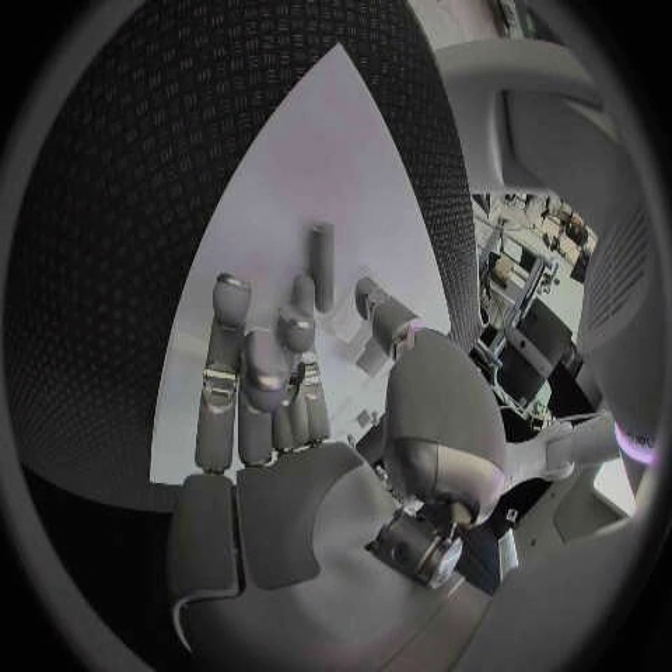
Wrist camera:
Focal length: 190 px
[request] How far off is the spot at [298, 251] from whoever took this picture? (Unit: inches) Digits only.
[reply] 4.6
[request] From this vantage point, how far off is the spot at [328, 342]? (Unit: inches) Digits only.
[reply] 7.0
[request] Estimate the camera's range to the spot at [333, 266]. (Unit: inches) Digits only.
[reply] 4.9
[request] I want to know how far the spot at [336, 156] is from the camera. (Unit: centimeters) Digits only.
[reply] 9.6
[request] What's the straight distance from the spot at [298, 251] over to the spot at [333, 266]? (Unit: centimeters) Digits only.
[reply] 2.5
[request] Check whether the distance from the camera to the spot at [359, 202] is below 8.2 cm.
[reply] Nope
